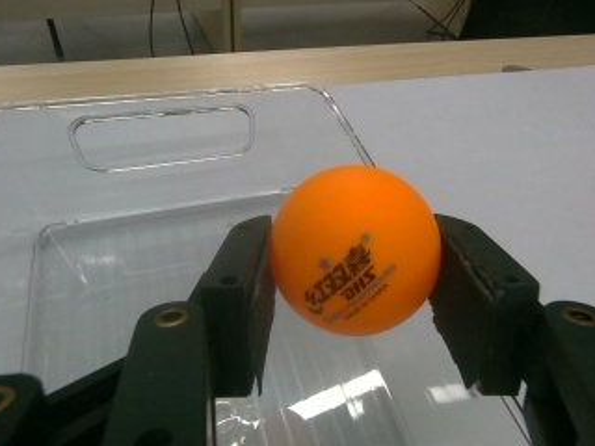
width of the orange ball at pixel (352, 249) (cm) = 3
